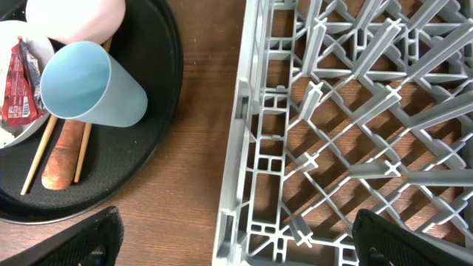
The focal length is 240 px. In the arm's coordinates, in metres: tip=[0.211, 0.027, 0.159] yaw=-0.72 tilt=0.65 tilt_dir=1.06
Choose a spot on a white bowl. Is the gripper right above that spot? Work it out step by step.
White bowl: pixel (13, 28)
Going straight down, the gripper lands at: (260, 197)
Gap right in the image ≈ -0.342 m
Gap up in the image ≈ 0.227 m
Image right, in the arm's axes = (cos(yaw), sin(yaw)) = (cos(-0.72), sin(-0.72)) = (0.752, -0.659)
Image up, in the arm's axes = (-sin(yaw), cos(yaw)) = (0.659, 0.752)
Move = gap right × image right + gap up × image up = -0.342 × (0.752, -0.659) + 0.227 × (0.659, 0.752) = (-0.108, 0.396) m
Goal = tip + move = (0.211, 0.027) + (-0.108, 0.396) = (0.103, 0.423) m
Length of the move = √((-0.108)² + 0.396²) = 0.410 m
Lined up (within 0.02 m)? 0.410 ≥ 0.02, so no
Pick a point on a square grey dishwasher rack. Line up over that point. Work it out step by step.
Square grey dishwasher rack: pixel (350, 142)
Going straight down, the gripper lands at: (260, 197)
Gap right in the image ≈ 0.097 m
Gap up in the image ≈ 0.057 m
Image right, in the arm's axes = (cos(yaw), sin(yaw)) = (cos(-0.72), sin(-0.72)) = (0.752, -0.659)
Image up, in the arm's axes = (-sin(yaw), cos(yaw)) = (0.659, 0.752)
Move = gap right × image right + gap up × image up = 0.097 × (0.752, -0.659) + 0.057 × (0.659, 0.752) = (0.111, -0.021) m
Goal = tip + move = (0.211, 0.027) + (0.111, -0.021) = (0.322, 0.006) m
Length of the move = √(0.111² + (-0.021)²) = 0.113 m
Lined up to begin with (within 0.02 m)? 0.113 ≥ 0.02, so no
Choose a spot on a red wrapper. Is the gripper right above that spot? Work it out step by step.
Red wrapper: pixel (20, 114)
Going straight down, the gripper lands at: (260, 197)
Gap right in the image ≈ -0.308 m
Gap up in the image ≈ 0.101 m
Image right, in the arm's axes = (cos(yaw), sin(yaw)) = (cos(-0.72), sin(-0.72)) = (0.752, -0.659)
Image up, in the arm's axes = (-sin(yaw), cos(yaw)) = (0.659, 0.752)
Move = gap right × image right + gap up × image up = -0.308 × (0.752, -0.659) + 0.101 × (0.659, 0.752) = (-0.165, 0.279) m
Goal = tip + move = (0.211, 0.027) + (-0.165, 0.279) = (0.046, 0.306) m
Length of the move = √((-0.165)² + 0.279²) = 0.324 m
Lined up (within 0.02 m)? 0.324 ≥ 0.02, so no
